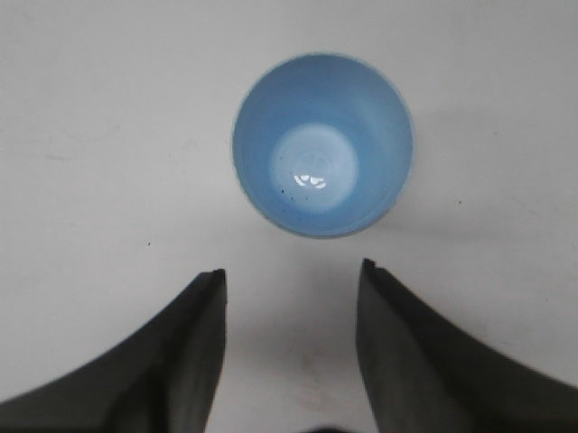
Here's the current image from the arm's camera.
Question: Find the distance between the point at (323,23) and the camera. Reply in plain English.
Answer: Its depth is about 26.5 centimeters.

Question: How far from the camera would you say the point at (480,161) is? Reply in plain English.
Answer: I'd say 26.1 centimeters.

Question: what is distance of the point at (514,287) to the camera
Reply in plain English.
Answer: The point at (514,287) sits about 25.7 centimeters away.

Question: Camera distance of the point at (301,210)? Reply in plain English.
Answer: Close to 26.0 centimeters.

Question: Which lies at a shorter distance from the camera: the point at (194,310) or the point at (103,145)? Reply in plain English.
Answer: The closer one is the point at (194,310).

